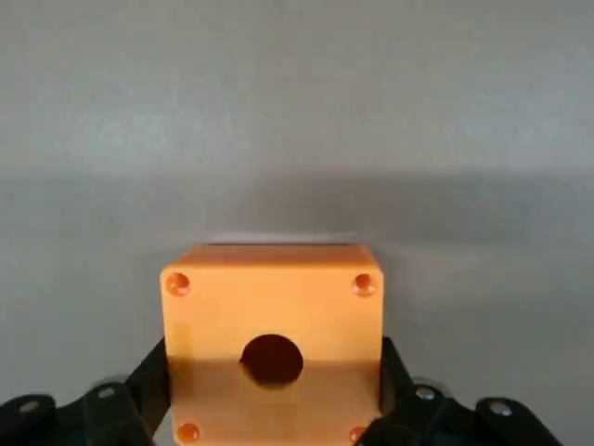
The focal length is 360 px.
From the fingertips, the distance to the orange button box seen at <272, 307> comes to 4.2 centimeters.
